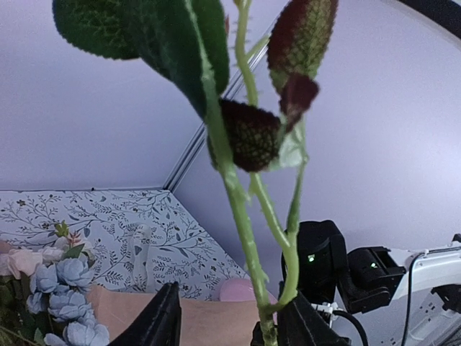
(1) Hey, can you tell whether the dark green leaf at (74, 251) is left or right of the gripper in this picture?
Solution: left
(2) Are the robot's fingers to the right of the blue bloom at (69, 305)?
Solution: yes
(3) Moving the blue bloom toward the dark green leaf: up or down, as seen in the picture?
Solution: up
